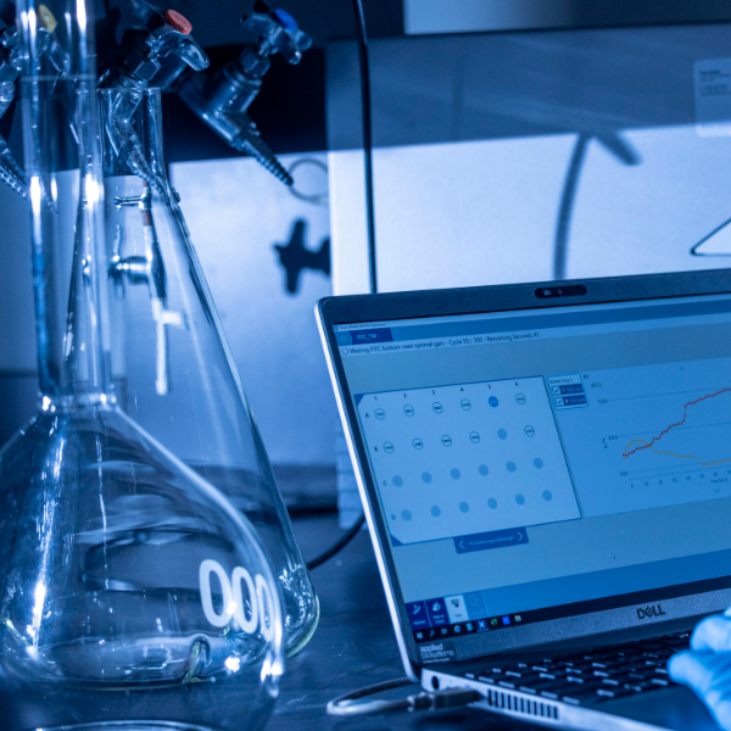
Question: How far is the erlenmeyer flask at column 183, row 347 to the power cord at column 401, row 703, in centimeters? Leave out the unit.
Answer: 23.1

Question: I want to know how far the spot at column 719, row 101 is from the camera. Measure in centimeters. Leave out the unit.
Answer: 124.0

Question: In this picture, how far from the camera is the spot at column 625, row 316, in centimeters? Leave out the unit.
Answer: 108.5

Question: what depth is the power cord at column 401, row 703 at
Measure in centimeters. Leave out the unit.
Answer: 90.2

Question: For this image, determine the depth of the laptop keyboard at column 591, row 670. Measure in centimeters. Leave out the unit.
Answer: 94.1

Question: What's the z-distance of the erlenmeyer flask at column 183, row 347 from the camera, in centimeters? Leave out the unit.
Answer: 97.3

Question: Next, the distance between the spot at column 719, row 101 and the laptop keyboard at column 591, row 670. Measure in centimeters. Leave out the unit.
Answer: 46.4

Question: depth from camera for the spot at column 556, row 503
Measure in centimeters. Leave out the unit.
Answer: 102.3

